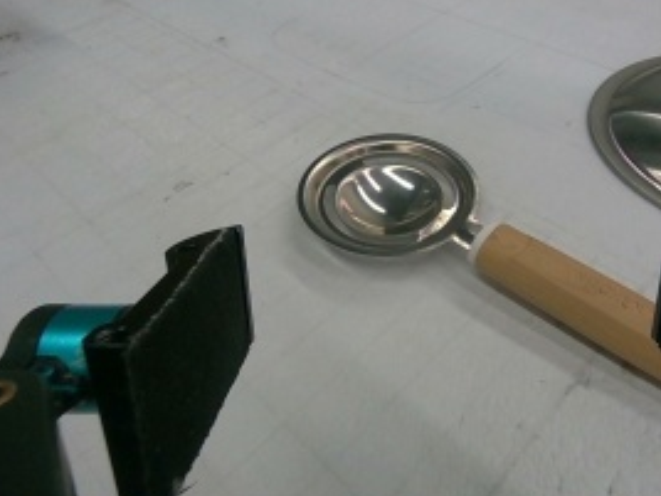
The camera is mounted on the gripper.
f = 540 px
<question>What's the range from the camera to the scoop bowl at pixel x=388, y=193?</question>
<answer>The z-distance from the camera to the scoop bowl at pixel x=388, y=193 is 21.9 centimetres.</answer>
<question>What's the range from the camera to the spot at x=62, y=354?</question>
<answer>The z-distance from the camera to the spot at x=62, y=354 is 7.4 centimetres.</answer>
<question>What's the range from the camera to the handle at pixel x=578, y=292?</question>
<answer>The z-distance from the camera to the handle at pixel x=578, y=292 is 16.2 centimetres.</answer>
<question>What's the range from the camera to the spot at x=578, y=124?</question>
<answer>The z-distance from the camera to the spot at x=578, y=124 is 24.7 centimetres.</answer>
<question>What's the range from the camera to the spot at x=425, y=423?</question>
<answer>The z-distance from the camera to the spot at x=425, y=423 is 16.1 centimetres.</answer>
